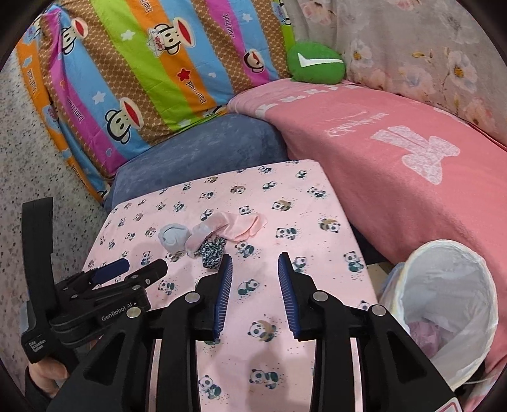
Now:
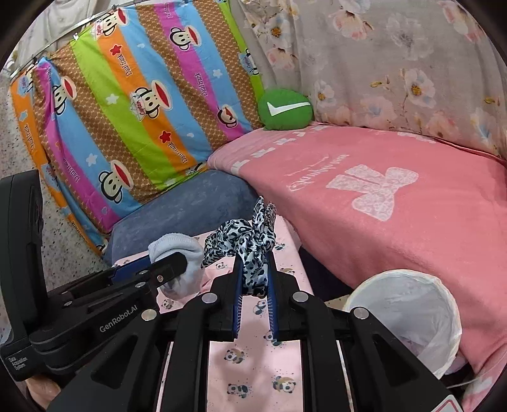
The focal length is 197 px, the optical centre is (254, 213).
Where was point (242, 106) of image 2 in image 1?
[271, 53]
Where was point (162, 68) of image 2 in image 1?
[187, 6]
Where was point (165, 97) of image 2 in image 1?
[187, 34]
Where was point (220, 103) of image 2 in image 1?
[248, 47]
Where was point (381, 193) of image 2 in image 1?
[428, 157]
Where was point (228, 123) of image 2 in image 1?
[254, 68]
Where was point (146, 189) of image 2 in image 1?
[158, 129]
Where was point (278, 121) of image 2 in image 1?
[308, 74]
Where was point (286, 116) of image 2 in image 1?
[317, 70]
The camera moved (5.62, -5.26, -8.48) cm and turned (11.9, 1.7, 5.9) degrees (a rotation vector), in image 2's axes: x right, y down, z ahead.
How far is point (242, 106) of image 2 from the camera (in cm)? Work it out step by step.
Same point in image 1: (271, 53)
Lens distortion: too large to triangulate
Depth by eye ≈ 109.5 cm
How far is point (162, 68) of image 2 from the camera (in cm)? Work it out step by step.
Same point in image 1: (187, 6)
Lens distortion: too large to triangulate
Depth by eye ≈ 71.3 cm
